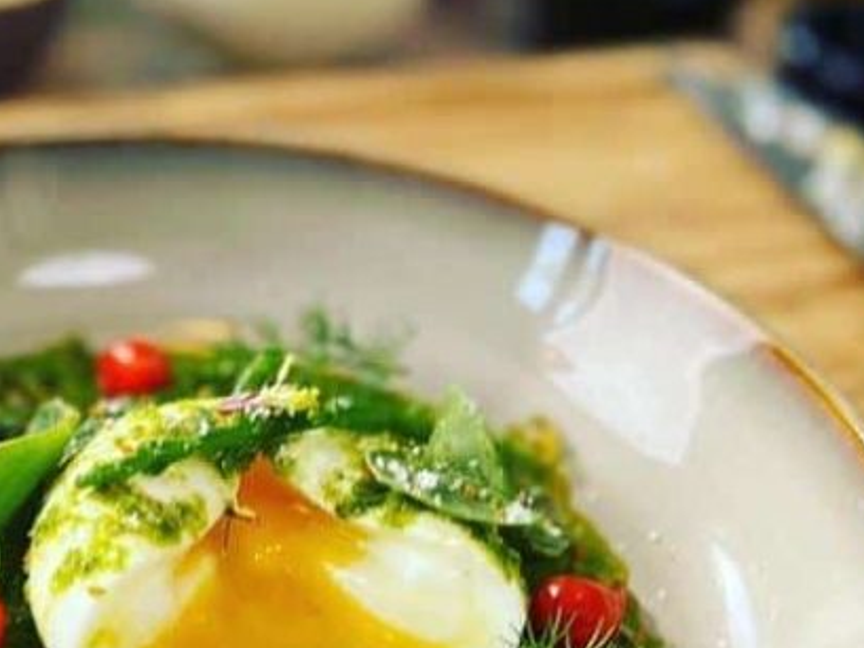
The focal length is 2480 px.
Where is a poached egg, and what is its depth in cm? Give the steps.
Pixel: (263, 594)
Opposite edges: (30, 556), (520, 636)
Apparent size = √((520 - 30)² + (636 - 556)²) = 496 px
True size ≈ 8.4 cm
Distance from the camera = focal length · true size / apparent size = 2480 · 8.4 / 496 = 42.0 cm
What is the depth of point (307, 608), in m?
0.425
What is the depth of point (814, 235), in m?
0.570
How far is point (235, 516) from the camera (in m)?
0.429
